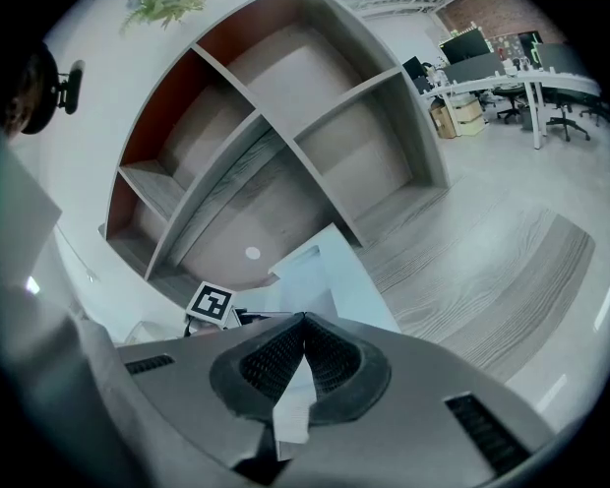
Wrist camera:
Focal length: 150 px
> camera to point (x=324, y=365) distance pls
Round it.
around 8 cm
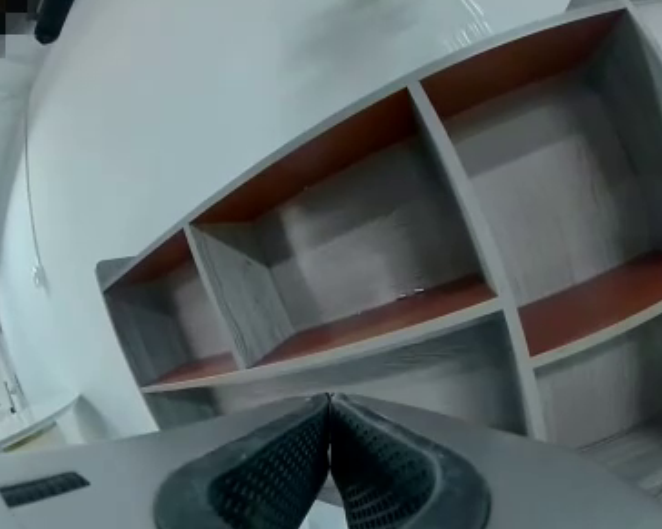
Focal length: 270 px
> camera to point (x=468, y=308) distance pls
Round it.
around 22 cm
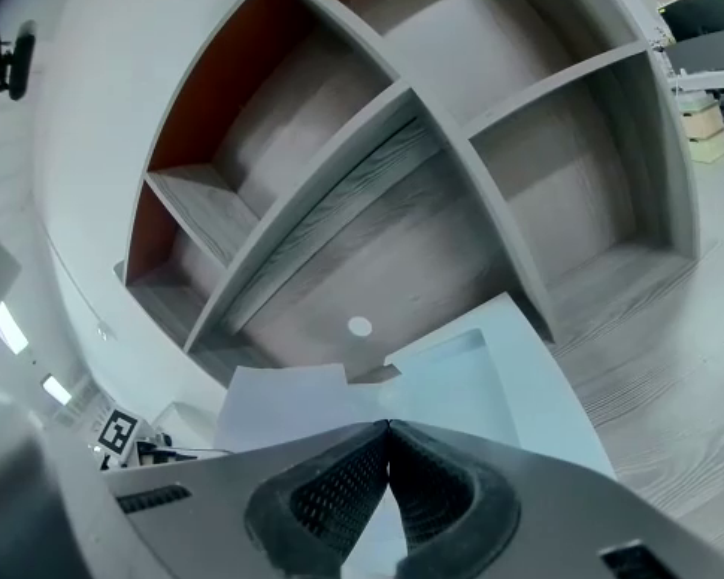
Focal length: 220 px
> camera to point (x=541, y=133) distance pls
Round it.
around 22 cm
